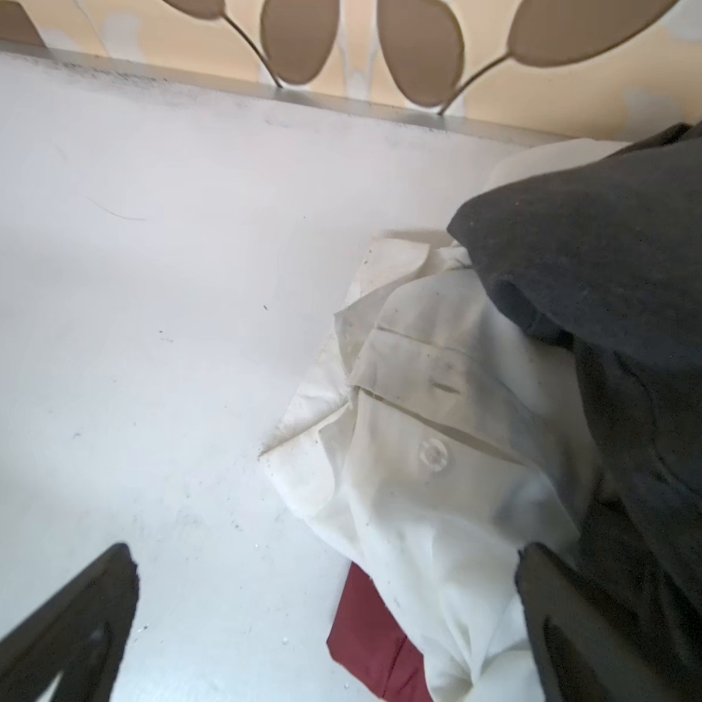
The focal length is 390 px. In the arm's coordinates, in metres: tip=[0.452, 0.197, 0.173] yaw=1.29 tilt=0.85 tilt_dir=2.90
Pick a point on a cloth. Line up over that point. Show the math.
Cloth: pixel (686, 257)
Going straight down, the gripper lands at: (332, 536)
Error right in the picture ≈ 0.097 m
Error up in the picture ≈ 0.069 m
Picture right, in the arm's axes = (cos(yaw), sin(yaw)) = (cos(1.29), sin(1.29)) = (0.277, 0.961)
Picture up, in the arm's axes = (-sin(yaw), cos(yaw)) = (-0.961, 0.277)
Move = error right · picture right + error up · picture up = 0.097 · (0.277, 0.961) + 0.069 · (-0.961, 0.277) = (-0.039, 0.112) m
Target = tip + move = (0.452, 0.197) + (-0.039, 0.112) = (0.413, 0.309) m
Distance to move = √((-0.039)² + 0.112²) = 0.119 m
Lined up already (within 0.02 m)? 0.119 ≥ 0.02, so no
